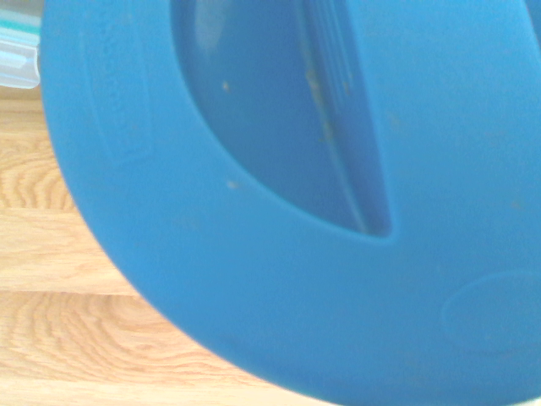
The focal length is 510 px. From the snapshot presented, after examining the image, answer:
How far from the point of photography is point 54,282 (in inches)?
12.44

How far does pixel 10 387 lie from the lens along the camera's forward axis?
0.303 metres

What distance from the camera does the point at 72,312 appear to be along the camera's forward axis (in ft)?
1.027

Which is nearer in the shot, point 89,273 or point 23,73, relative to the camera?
point 23,73

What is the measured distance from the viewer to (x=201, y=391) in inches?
12.16

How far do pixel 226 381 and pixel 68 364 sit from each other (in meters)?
0.094

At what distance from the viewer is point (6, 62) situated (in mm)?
284

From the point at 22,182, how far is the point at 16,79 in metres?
0.069

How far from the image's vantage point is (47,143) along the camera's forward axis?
331mm

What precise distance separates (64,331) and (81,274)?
0.115 ft

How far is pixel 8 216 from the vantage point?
322mm

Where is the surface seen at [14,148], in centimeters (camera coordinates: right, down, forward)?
(-16.3, -3.2, 33.0)

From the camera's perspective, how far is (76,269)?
31.8 cm

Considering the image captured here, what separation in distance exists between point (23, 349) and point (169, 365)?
87 millimetres

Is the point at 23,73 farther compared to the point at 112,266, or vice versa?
the point at 112,266

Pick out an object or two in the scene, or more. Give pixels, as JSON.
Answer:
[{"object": "blue lid", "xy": [254, 280]}]

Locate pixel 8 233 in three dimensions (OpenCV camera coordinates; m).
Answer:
(-0.162, 0.021, 0.320)
